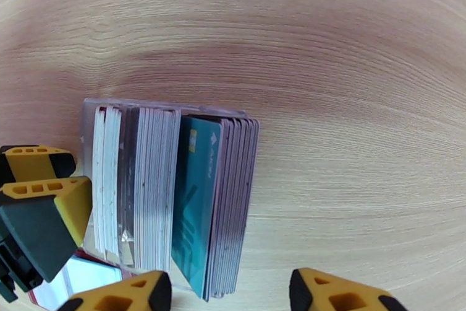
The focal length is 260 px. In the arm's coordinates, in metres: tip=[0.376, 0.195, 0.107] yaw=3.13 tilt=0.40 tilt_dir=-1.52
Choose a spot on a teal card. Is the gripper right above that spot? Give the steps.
Teal card: at (197, 203)
Going straight down, the gripper lands at: (233, 257)
Offset right in the picture ≈ -0.017 m
Offset up in the picture ≈ 0.024 m
Picture right, in the arm's axes = (cos(yaw), sin(yaw)) = (cos(3.13), sin(3.13)) = (-1.000, 0.012)
Picture up, in the arm's axes = (-sin(yaw), cos(yaw)) = (-0.012, -1.000)
Move = offset right × picture right + offset up × picture up = -0.017 × (-1.000, 0.012) + 0.024 × (-0.012, -1.000) = (0.017, -0.024) m
New position = tip + move = (0.376, 0.195) + (0.017, -0.024) = (0.393, 0.171) m
Length of the move = √(0.017² + (-0.024)²) = 0.029 m
Lined up (within 0.02 m)? 0.029 ≥ 0.02, so no
